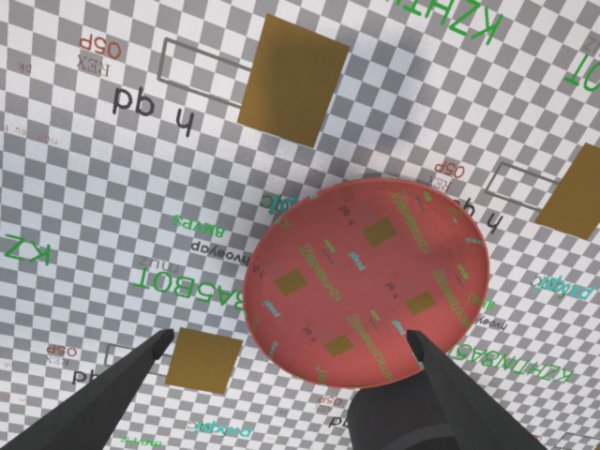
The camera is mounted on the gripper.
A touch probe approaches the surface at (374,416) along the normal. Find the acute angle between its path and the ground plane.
0°
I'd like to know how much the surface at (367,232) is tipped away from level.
0°
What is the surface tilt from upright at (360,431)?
0°
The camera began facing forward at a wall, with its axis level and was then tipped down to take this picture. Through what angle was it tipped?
65°
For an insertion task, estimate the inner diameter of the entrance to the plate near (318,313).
140 millimeters
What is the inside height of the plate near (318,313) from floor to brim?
15 millimeters
